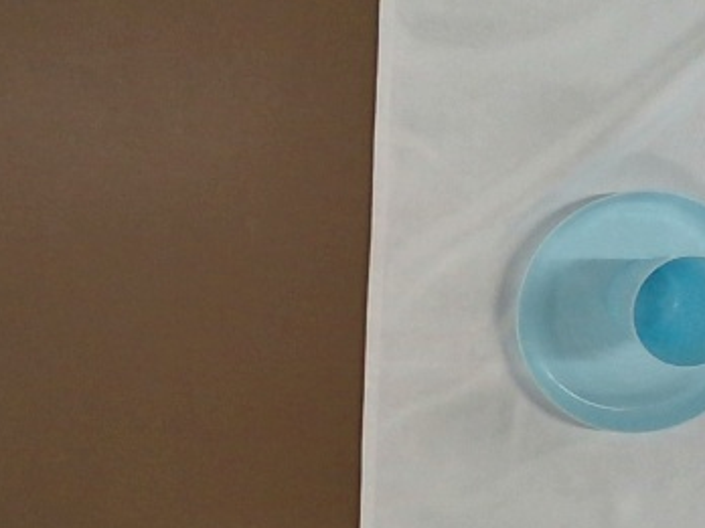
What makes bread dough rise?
Yeast, which gives off gas.
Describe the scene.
A light blue cup stands on a light blue round plate at the right, both cut off by the edge of the photo. They rest on a white, slightly creased cloth-like surface. The left half of the view is a plain brown surface with nothing on it.
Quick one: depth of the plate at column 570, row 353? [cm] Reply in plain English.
Along the camera's viewing axis, the plate at column 570, row 353 is 60.8 cm out.
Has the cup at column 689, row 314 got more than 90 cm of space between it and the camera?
No.
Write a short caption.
Blue cup and plate on white
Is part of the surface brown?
Yes, the left side.
